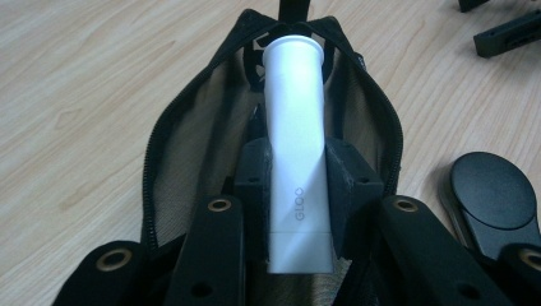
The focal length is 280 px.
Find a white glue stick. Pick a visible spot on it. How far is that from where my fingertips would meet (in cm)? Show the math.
Where the fingertips would meet: pixel (294, 171), depth ~ 11.4 cm
White glue stick: pixel (294, 145), depth ~ 9.8 cm
Forward = object depth - fingertip depth = 9.8 - 11.4 = -1.6 cm
Right of the fingertips ~ -0.1 cm
Down from the fingertips ~ -1.0 cm
Distance = sqrt(forward**2 + right**2 + down**2) = sqrt((-1.6)**2 + (-0.1)**2 + (-1.0)**2) = 1.9 cm
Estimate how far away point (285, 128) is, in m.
0.100
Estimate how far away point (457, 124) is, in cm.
19.9
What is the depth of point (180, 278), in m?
0.051
